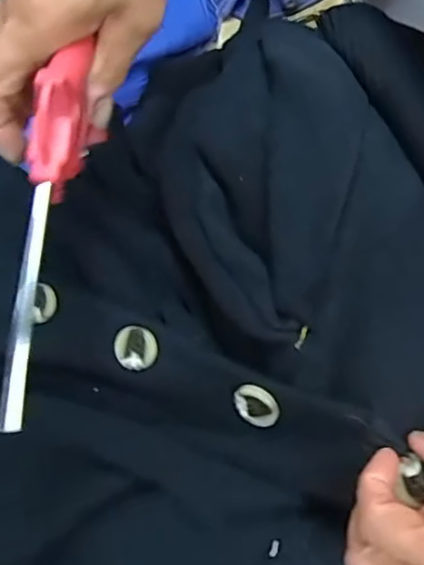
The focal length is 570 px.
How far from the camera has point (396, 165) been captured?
0.308 metres

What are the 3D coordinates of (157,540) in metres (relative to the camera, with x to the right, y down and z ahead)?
(-0.031, 0.147, 0.332)

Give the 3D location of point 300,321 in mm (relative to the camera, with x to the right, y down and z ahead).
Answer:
(48, 21, 306)

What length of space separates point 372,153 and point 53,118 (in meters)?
0.166

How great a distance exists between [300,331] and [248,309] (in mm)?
33

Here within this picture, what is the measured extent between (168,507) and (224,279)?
0.134 metres

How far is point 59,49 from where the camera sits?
260 millimetres

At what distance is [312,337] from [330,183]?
0.271 feet

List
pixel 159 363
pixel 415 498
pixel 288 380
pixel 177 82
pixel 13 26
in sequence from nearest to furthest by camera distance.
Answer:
pixel 13 26 < pixel 415 498 < pixel 288 380 < pixel 159 363 < pixel 177 82

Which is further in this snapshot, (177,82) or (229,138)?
(177,82)

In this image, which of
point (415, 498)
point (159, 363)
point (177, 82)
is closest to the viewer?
point (415, 498)

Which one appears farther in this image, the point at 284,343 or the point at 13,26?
the point at 284,343

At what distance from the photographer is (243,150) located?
12.81 inches

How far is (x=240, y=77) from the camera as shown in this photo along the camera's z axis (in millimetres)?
389

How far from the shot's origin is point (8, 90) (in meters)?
0.265

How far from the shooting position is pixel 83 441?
32.8cm

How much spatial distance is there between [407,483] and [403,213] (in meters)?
0.141

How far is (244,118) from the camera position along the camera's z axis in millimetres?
329

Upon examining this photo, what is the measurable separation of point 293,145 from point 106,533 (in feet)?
0.791

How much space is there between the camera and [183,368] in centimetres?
34.5

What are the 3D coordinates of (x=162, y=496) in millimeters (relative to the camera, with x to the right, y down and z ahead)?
(-27, 122, 330)

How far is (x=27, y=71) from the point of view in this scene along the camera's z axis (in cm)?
26.2

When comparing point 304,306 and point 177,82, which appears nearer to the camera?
point 304,306
